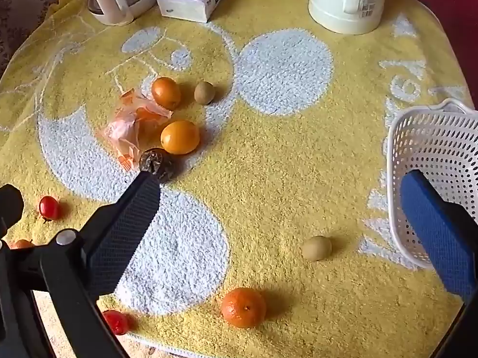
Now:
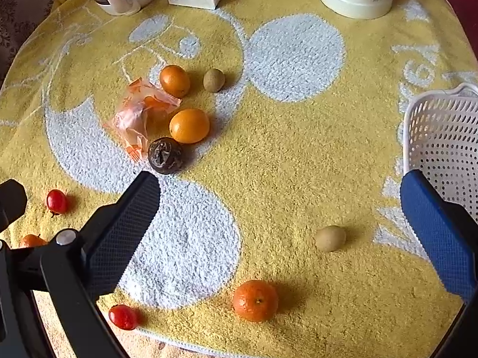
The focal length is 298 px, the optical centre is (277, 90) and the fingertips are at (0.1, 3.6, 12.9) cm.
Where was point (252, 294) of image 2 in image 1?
[240, 301]
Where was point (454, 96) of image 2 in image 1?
[438, 111]
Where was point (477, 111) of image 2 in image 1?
[462, 126]
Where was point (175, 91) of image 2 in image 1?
[166, 103]
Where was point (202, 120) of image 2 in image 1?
[193, 132]
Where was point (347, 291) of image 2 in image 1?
[332, 299]
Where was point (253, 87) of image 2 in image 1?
[243, 100]
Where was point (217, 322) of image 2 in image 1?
[206, 329]
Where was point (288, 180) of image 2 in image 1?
[275, 191]
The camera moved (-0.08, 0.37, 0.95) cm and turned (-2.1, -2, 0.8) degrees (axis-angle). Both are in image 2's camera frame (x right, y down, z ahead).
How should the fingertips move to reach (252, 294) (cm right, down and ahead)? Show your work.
Match in image 1: (240, 301)
Lens distortion: too large to triangulate
Depth by eye ≈ 20.7 cm
Right of the camera ≈ -2.1 cm
Down from the camera ≈ 17.1 cm
Offset = (right, down, depth) − fingertips = (-2.1, 17.1, 20.7) − (0.1, 3.6, 12.9) = (-2.2, 13.5, 7.8) cm
Between the fingers? no
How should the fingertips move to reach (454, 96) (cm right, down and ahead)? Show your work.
Match in image 1: (438, 111)
Lens distortion: too large to triangulate
Depth by eye ≈ 27.1 cm
Right of the camera ≈ 18.4 cm
Down from the camera ≈ 0.6 cm
Offset = (right, down, depth) − fingertips = (18.4, 0.6, 27.1) − (0.1, 3.6, 12.9) = (18.3, -3.0, 14.2) cm
Between the fingers? no
